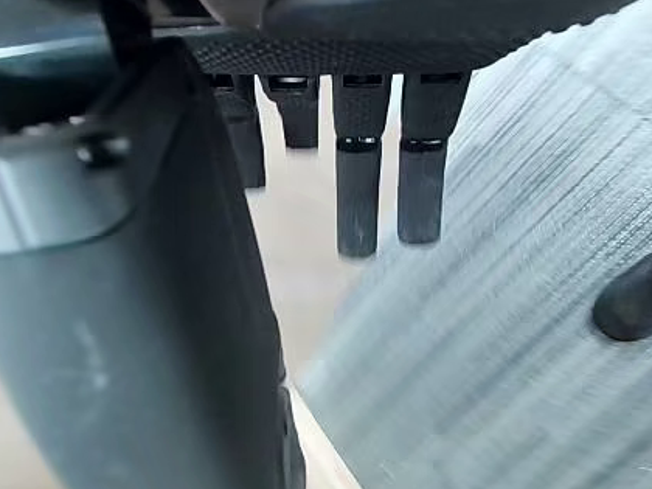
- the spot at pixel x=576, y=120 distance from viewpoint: 544 mm
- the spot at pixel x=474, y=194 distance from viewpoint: 614 mm
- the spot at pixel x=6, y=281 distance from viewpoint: 49 mm
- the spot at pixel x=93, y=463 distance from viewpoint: 63 mm
